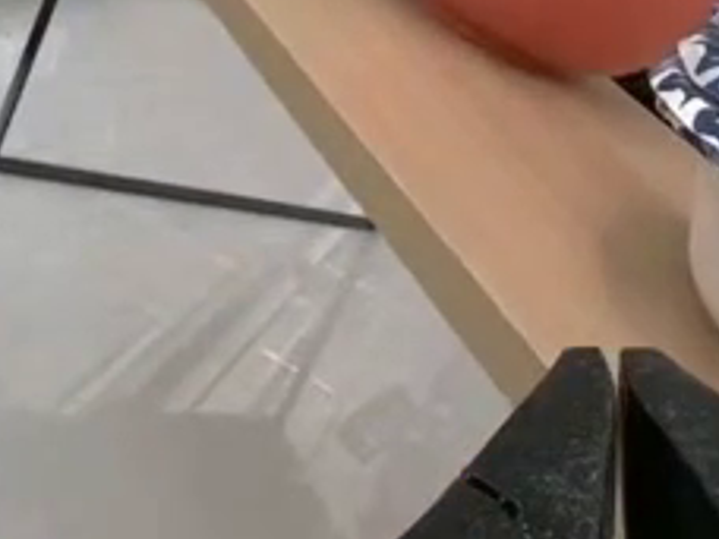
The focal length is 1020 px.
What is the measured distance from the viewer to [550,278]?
197 millimetres

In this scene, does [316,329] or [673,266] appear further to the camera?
[316,329]

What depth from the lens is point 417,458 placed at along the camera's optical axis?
427 mm

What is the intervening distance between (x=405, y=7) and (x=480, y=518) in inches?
12.20

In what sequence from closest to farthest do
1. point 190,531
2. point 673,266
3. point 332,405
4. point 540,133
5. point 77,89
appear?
1. point 673,266
2. point 540,133
3. point 190,531
4. point 332,405
5. point 77,89

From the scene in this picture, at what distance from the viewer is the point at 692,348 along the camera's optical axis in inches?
7.83

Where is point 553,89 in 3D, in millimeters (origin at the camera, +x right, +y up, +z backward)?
(68, 63, -348)

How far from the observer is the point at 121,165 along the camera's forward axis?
1.734 ft

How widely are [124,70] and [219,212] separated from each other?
0.150 meters

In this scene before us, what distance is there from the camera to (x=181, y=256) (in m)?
0.482

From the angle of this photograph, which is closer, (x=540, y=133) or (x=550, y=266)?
(x=550, y=266)

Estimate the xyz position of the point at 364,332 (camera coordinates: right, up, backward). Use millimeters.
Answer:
(4, -30, -495)

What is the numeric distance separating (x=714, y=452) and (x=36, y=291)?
0.367 metres

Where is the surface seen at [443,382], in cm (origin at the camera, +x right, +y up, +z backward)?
(4.1, -5.4, -48.9)

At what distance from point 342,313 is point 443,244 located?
0.315 metres

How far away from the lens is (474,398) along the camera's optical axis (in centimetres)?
48.8

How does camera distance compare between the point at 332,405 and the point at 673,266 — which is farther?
the point at 332,405

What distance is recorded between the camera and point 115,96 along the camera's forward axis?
594mm

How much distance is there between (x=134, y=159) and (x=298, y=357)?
156 millimetres

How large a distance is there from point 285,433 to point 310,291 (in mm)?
116

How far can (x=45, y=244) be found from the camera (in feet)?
1.447

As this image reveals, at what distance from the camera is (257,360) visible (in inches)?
17.23

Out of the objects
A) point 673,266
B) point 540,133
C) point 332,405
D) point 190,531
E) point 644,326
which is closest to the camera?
point 644,326
